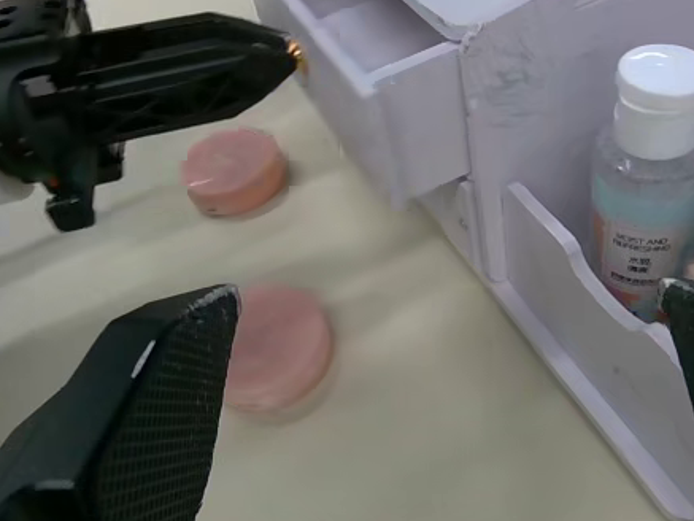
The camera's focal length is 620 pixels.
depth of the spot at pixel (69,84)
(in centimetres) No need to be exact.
It's roughly 20 cm from the lens.
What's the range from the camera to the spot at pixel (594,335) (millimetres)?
It's 185 mm away.
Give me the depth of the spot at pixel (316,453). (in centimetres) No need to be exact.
Around 23 cm.
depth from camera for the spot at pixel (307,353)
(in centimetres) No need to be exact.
25 cm, roughly.
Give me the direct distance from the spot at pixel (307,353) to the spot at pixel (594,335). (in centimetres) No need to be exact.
About 11 cm apart.
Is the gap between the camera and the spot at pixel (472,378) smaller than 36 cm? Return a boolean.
True
